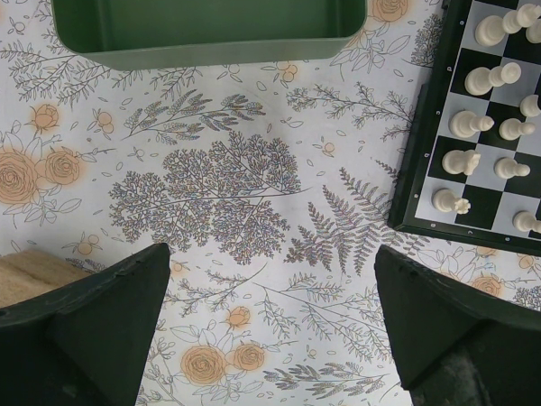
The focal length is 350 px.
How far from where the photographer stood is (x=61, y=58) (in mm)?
263

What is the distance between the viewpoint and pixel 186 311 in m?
0.300

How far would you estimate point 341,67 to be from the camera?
26.8 centimetres

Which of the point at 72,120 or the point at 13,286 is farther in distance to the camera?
the point at 72,120

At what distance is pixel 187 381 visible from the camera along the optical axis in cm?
31.2

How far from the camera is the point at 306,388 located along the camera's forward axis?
1.035ft

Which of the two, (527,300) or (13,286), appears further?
(527,300)

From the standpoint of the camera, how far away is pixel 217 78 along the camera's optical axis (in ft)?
0.877

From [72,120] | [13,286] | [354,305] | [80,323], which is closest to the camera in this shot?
[80,323]

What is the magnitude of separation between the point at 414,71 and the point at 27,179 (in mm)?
315

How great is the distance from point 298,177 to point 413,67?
0.122m

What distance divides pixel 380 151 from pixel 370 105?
1.45 inches

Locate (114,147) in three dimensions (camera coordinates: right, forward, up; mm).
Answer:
(-121, 275, 43)

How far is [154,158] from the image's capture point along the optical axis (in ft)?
0.909

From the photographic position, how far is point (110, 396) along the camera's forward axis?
0.097 m

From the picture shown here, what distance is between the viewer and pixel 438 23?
263mm

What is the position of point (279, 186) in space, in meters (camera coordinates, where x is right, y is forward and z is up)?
(0.007, 0.283, 0.013)

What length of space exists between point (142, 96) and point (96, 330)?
8.63 inches

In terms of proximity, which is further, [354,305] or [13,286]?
[354,305]

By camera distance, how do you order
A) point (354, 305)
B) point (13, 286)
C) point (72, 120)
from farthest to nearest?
point (354, 305) → point (72, 120) → point (13, 286)

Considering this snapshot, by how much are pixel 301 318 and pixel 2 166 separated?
0.272 metres

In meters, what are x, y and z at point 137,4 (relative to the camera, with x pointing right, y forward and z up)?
(-0.097, 0.256, 0.144)

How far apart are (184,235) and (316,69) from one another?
0.551ft
